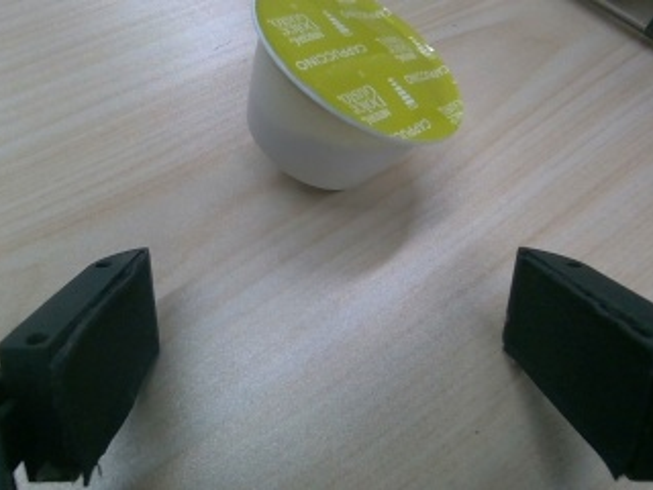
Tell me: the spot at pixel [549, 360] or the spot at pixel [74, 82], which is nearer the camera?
the spot at pixel [549, 360]
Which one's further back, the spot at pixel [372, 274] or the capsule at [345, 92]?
the spot at pixel [372, 274]
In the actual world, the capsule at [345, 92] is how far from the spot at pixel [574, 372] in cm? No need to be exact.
7 cm
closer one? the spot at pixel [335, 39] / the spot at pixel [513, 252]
the spot at pixel [335, 39]
